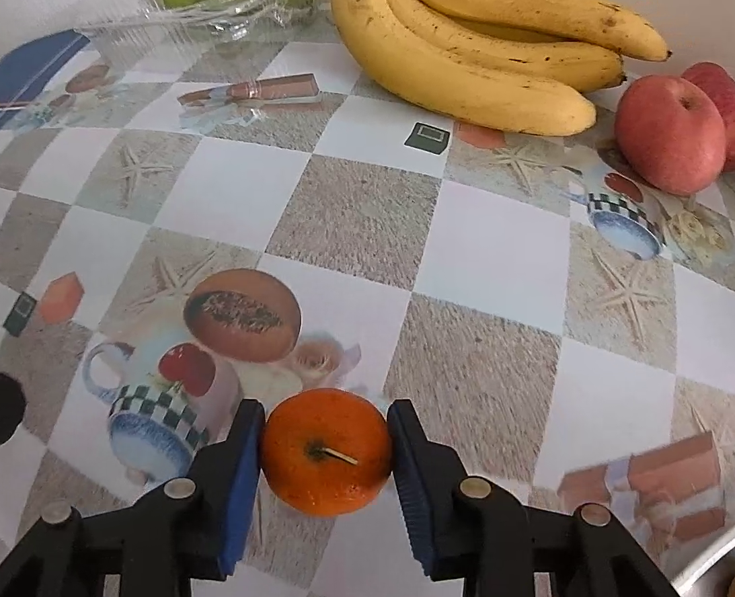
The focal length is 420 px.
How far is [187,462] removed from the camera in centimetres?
14.0

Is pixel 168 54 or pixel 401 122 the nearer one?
pixel 401 122

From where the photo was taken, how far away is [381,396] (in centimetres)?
15.1

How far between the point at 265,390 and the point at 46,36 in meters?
0.592

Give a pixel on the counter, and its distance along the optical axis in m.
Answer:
[358,220], 0.183 m

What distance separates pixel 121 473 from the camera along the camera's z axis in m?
0.136

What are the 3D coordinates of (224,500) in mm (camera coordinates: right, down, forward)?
(-28, 41, 73)

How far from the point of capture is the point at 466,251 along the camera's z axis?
0.176 m

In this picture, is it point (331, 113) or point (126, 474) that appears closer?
point (126, 474)

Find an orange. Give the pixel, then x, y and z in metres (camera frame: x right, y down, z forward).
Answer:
[327, 452], at (-0.009, 0.037, 0.095)

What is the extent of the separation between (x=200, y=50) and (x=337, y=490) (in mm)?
326

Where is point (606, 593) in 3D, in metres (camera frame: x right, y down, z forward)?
(0.042, 0.049, 0.047)

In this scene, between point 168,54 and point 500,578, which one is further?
point 168,54

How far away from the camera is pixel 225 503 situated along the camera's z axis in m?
0.073

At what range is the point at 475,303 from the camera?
0.166 metres

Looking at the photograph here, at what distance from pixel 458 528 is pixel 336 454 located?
0.119 feet

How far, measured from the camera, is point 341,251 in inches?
6.97

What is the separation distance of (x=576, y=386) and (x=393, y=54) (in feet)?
0.617

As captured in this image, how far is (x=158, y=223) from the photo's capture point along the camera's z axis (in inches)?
7.34
